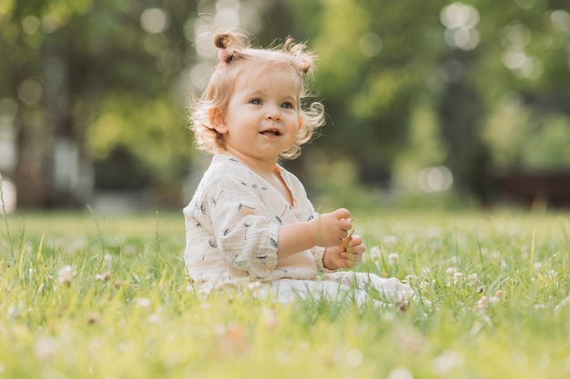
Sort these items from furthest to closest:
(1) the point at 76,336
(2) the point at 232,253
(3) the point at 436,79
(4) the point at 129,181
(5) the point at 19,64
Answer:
(4) the point at 129,181 > (3) the point at 436,79 > (5) the point at 19,64 > (2) the point at 232,253 > (1) the point at 76,336

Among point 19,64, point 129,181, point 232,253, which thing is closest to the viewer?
point 232,253

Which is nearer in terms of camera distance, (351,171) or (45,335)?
(45,335)

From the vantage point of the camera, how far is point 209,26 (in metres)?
3.93

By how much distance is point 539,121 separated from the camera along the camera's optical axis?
1943 inches

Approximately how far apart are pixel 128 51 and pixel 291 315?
23858 mm

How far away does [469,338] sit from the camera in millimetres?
2354

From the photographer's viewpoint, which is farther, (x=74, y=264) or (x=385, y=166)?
(x=385, y=166)

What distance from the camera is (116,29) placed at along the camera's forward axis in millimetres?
18688

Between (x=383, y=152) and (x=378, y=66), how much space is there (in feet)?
42.1

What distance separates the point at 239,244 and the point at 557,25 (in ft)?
59.6

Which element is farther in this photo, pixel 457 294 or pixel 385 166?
pixel 385 166

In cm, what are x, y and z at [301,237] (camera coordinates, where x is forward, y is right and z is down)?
(309, 7, 20)

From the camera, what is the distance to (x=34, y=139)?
2667cm

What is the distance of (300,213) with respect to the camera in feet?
12.0

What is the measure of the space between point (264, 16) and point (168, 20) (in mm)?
3586

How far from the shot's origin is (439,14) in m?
19.2

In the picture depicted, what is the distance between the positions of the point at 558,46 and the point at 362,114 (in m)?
6.23

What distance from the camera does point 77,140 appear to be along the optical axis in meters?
25.7

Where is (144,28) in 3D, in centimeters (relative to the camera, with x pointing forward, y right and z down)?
(2614, -504, -578)

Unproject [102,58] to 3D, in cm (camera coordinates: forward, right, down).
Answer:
(2438, -610, -438)

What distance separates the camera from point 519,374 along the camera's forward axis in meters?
1.82

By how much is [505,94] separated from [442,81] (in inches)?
303
